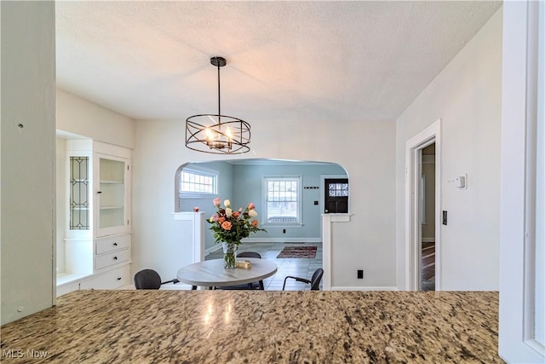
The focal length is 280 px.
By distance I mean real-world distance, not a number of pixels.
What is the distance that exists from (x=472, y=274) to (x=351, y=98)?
6.60 feet

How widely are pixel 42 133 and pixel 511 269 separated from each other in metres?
1.13

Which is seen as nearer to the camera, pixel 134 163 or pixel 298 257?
pixel 134 163

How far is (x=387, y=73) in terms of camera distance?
2.44 meters

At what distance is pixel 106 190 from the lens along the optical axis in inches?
151

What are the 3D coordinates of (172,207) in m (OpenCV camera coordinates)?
(-1.47, 0.38, 4.12)

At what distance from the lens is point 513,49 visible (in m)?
0.56

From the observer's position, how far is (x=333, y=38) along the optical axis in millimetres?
1876

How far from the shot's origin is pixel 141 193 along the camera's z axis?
4.13m

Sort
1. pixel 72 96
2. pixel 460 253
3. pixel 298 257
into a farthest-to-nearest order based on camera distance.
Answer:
1. pixel 298 257
2. pixel 72 96
3. pixel 460 253

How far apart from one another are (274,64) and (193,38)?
2.19 feet

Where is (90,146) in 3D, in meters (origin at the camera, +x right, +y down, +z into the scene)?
(-2.21, -0.43, 3.39)

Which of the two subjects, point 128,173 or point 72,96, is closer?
point 72,96

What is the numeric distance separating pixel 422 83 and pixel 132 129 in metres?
3.75

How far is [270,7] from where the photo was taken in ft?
5.12

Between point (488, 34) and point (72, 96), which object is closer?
point (488, 34)

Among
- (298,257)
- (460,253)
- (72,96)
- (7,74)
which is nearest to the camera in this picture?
(7,74)

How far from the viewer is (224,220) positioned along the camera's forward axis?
8.98 feet

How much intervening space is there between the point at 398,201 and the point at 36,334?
3977 mm

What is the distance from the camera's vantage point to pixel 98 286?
348cm

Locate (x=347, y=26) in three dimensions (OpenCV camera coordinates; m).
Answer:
(0.47, -0.97, 1.73)

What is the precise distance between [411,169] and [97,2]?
3.31 meters

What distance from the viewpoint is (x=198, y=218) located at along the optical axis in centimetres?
405
